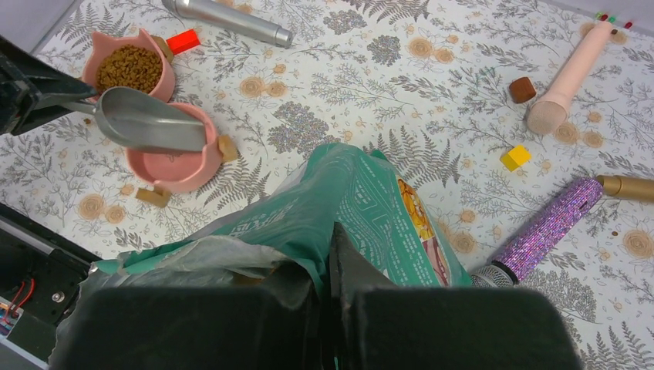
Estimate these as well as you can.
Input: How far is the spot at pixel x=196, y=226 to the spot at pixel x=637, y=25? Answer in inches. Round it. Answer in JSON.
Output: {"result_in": 32}
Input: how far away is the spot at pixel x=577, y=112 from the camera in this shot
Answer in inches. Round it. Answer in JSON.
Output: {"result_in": 20}
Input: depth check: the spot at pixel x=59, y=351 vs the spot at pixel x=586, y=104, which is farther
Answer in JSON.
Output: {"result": "spot at pixel x=586, y=104"}
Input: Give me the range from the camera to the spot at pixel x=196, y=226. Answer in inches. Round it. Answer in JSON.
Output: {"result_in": 19}
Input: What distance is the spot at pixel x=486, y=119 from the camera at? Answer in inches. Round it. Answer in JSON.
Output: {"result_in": 20}
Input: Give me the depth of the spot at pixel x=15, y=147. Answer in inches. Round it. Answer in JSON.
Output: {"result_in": 21}
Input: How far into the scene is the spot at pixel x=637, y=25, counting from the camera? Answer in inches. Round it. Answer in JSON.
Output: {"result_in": 22}
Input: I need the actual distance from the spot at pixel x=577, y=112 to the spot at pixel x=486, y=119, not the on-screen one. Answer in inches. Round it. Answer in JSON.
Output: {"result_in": 6}
